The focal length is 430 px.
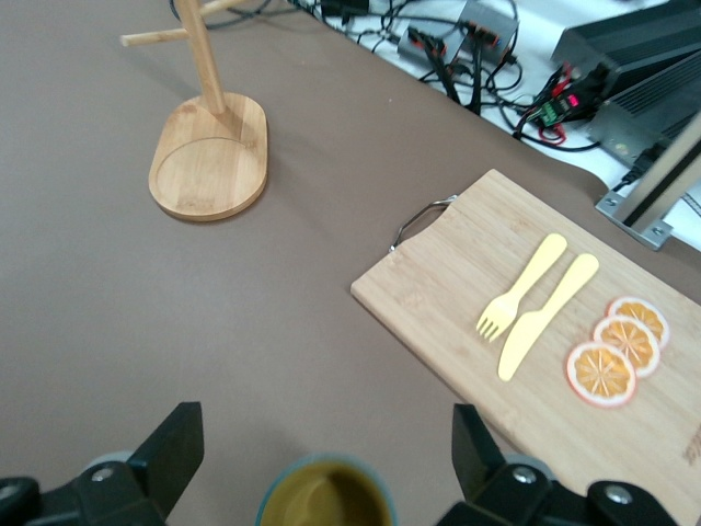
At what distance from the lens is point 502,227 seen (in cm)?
46.1

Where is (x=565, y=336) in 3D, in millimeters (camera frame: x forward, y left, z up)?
(394, -197, -64)

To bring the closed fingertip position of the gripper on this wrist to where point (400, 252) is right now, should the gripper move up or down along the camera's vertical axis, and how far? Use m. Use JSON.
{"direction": "up", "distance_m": 0.078}

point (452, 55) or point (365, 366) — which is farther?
point (452, 55)

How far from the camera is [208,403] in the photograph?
36.9 cm

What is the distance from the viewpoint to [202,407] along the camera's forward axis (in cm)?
36.7

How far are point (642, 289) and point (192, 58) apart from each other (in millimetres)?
670

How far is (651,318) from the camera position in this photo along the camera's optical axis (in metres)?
0.402

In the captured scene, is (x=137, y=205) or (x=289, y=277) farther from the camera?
(x=137, y=205)

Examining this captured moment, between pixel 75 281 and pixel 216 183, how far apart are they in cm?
17.8

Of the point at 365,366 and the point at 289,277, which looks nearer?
the point at 365,366

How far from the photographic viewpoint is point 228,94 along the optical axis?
57.7cm

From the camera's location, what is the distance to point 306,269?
0.445 metres

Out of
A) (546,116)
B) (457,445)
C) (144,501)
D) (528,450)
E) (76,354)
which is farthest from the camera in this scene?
(546,116)

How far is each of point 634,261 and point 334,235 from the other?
1.077 feet

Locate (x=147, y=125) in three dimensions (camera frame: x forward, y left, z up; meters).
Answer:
(0.556, 0.273, 0.188)

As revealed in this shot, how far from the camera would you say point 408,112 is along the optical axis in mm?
585

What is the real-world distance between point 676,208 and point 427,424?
416mm

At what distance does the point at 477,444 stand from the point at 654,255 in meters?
0.457

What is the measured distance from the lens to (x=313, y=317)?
1.365 feet

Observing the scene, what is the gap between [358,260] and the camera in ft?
1.484

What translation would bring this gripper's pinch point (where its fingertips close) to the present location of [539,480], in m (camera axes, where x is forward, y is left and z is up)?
(-0.062, -0.055, 0.011)

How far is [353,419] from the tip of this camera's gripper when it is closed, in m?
0.213

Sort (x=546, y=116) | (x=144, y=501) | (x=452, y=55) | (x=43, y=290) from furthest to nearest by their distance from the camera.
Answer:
(x=452, y=55) > (x=546, y=116) > (x=43, y=290) > (x=144, y=501)

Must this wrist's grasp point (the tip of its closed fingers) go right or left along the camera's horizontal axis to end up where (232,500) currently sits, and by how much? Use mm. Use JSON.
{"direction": "left", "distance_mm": 85}

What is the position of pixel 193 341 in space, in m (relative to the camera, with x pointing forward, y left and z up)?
(0.399, 0.151, -0.069)

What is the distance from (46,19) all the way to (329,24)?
0.456 m
